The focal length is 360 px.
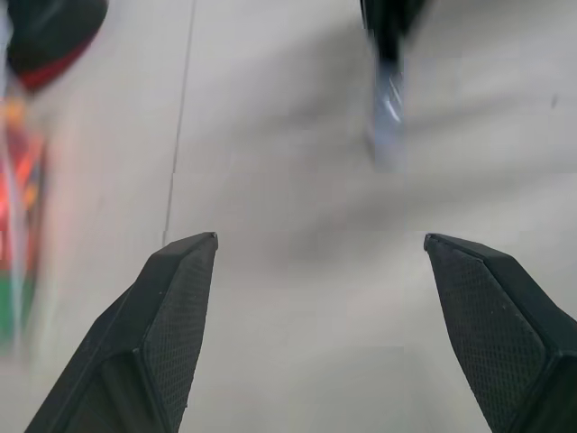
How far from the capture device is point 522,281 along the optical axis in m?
0.069

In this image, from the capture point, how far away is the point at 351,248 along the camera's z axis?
0.532 ft

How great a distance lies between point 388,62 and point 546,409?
0.119 metres

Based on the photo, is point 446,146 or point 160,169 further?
point 160,169

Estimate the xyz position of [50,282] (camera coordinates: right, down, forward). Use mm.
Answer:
(-173, 47, 254)

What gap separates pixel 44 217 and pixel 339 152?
24.6cm

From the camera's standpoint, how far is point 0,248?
0.252 metres

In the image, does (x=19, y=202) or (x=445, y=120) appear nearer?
(x=445, y=120)

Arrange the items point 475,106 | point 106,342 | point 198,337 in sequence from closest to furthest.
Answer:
1. point 106,342
2. point 198,337
3. point 475,106

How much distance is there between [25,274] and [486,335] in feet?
0.931

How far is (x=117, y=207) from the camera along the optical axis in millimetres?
259

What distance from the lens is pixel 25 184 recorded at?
0.267m

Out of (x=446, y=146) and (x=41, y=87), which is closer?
(x=446, y=146)

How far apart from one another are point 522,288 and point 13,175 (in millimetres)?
327

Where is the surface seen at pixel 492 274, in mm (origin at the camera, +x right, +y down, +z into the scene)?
(41, 11, 71)

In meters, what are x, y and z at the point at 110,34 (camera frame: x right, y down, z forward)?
(-0.210, -0.216, 0.414)

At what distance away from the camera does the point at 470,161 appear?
0.529 ft

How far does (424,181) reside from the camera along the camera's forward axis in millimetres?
165

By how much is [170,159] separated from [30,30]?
272 millimetres

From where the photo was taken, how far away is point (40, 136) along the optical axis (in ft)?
1.200

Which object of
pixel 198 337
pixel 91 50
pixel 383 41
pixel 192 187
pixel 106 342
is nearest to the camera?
pixel 106 342

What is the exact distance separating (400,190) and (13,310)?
261 mm

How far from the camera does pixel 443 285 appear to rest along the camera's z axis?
0.305 ft
